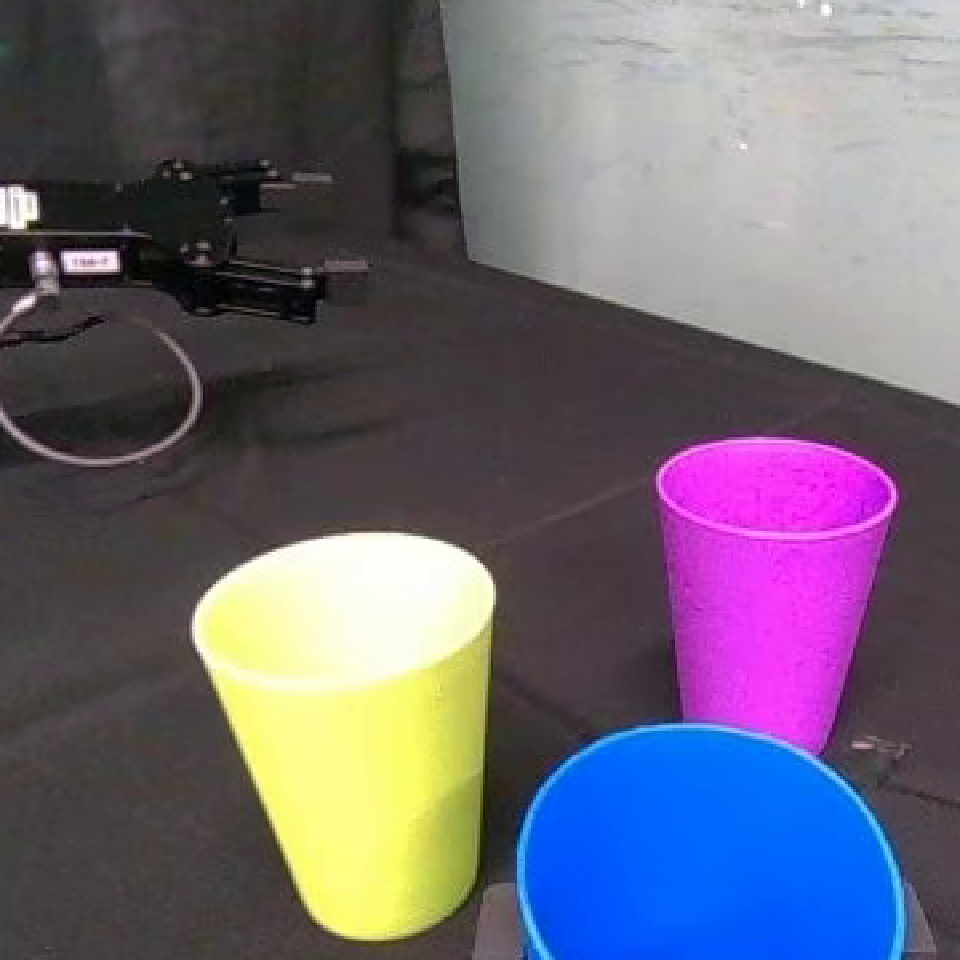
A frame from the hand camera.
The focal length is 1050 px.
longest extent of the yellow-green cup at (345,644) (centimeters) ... 9.3
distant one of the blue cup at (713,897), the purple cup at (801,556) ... purple cup
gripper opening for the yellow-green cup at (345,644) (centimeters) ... 5.3
